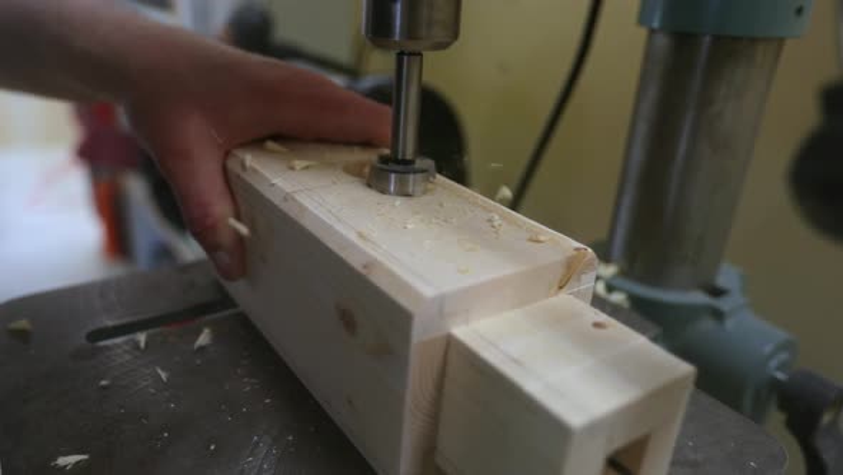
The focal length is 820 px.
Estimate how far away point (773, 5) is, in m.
0.482
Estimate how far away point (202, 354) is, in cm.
48.3
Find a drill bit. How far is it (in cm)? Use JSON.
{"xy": [406, 108], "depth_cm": 42.9}
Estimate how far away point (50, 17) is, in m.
0.489
